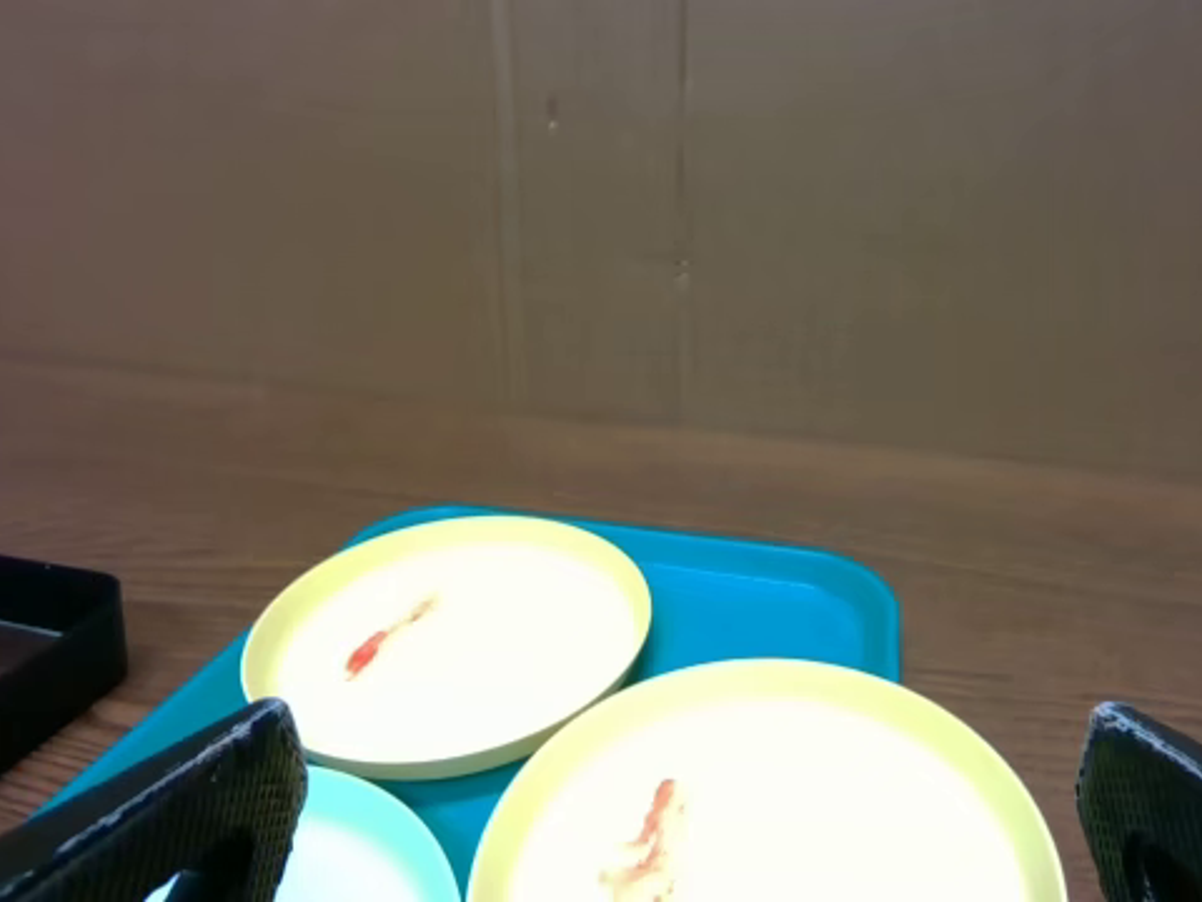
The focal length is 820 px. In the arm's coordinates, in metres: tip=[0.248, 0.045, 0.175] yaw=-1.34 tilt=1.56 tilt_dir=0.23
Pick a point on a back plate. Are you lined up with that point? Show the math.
Back plate: at (449, 637)
Spot straight below the gripper: below the image
Error right in the image: about -0.117 m
Error up in the image: about 0.250 m
Image right, in the arm's axes = (cos(yaw), sin(yaw)) = (cos(-1.34), sin(-1.34)) = (0.229, -0.973)
Image up, in the arm's axes = (-sin(yaw), cos(yaw)) = (0.973, 0.229)
Move = error right * image right + error up * image up = -0.117 * (0.229, -0.973) + 0.250 * (0.973, 0.229) = (0.216, 0.171) m
Target = tip + move = (0.248, 0.045) + (0.216, 0.171) = (0.464, 0.216) m
Length of the move = sqrt(0.216^2 + 0.171^2) = 0.275 m
Lined up (within 0.02 m)? 0.275 >= 0.02, so no
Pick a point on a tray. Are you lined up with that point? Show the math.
Tray: at (782, 602)
Spot straight below the gripper: below the image
Error right in the image: about 0.051 m
Error up in the image: about 0.283 m
Image right, in the arm's axes = (cos(yaw), sin(yaw)) = (cos(-1.34), sin(-1.34)) = (0.229, -0.973)
Image up, in the arm's axes = (-sin(yaw), cos(yaw)) = (0.973, 0.229)
Move = error right * image right + error up * image up = 0.051 * (0.229, -0.973) + 0.283 * (0.973, 0.229) = (0.287, 0.015) m
Target = tip + move = (0.248, 0.045) + (0.287, 0.015) = (0.535, 0.060) m
Length of the move = sqrt(0.287^2 + 0.015^2) = 0.287 m
Lined up (within 0.02 m)? 0.287 >= 0.02, so no
